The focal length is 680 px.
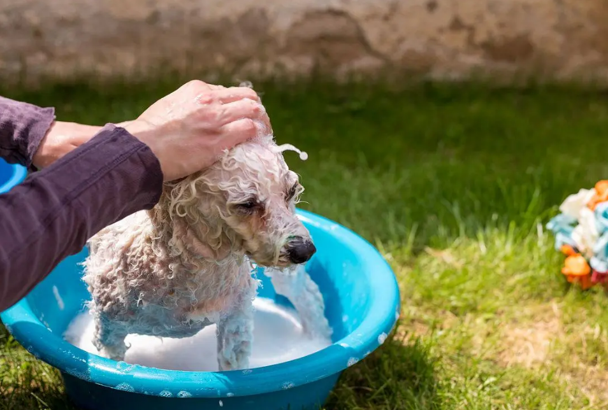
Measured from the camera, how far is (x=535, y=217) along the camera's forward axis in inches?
89.5

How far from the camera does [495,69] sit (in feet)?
12.0

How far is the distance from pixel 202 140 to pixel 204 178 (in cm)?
6

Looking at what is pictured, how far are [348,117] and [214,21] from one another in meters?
0.83

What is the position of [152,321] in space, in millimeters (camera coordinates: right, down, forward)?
(-295, 226, 1323)

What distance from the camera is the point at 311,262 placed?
6.18 feet

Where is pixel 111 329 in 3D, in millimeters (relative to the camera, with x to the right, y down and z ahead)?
(-387, 250, 1368)

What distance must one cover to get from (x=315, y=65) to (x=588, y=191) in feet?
5.81

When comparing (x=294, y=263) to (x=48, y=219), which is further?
(x=294, y=263)

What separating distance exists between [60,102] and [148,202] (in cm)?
232

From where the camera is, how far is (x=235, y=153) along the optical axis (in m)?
1.10

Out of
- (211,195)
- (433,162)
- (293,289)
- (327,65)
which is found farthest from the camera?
(327,65)

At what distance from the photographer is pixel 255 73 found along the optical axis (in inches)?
137

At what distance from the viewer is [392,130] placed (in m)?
3.17

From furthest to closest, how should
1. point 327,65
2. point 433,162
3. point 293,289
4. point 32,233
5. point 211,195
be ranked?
point 327,65 > point 433,162 > point 293,289 > point 211,195 > point 32,233

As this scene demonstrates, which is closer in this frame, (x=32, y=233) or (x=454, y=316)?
(x=32, y=233)

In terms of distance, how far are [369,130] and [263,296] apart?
137 cm

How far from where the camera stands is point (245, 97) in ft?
3.86

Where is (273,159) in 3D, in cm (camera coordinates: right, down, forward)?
(-5, -7, 112)

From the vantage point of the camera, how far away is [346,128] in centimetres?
313

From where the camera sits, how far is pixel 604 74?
3.71m

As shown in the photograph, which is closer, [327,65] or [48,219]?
[48,219]

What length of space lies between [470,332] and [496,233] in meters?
0.48
